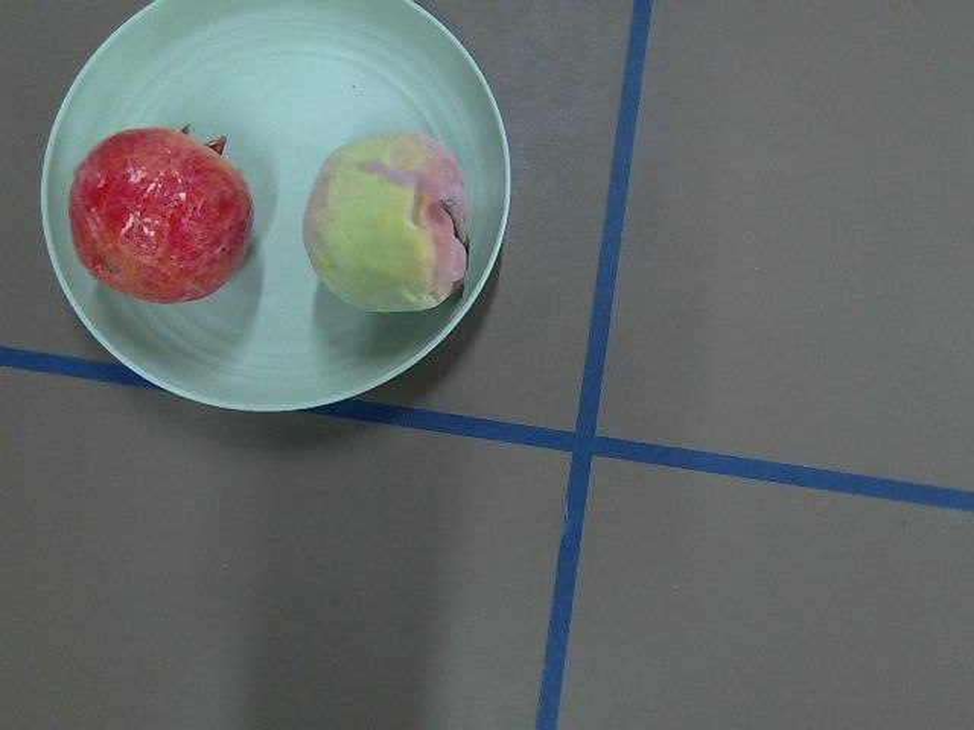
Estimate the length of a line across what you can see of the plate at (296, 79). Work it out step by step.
Real span: about 22.6 cm
Edge pixels: (41, 205), (507, 205)
Apparent span = 507 - 41 = 466 px
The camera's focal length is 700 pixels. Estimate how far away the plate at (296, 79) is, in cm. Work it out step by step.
Distance = focal length * real span / apparent span = 700 * 22.6 / 466 = 33.9 cm
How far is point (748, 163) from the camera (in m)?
0.38
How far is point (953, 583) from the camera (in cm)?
35.3
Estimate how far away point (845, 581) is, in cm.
35.3
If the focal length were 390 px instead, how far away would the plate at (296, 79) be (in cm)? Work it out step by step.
Distance = focal length * real span / apparent span = 390 * 22.6 / 466 = 18.9 cm
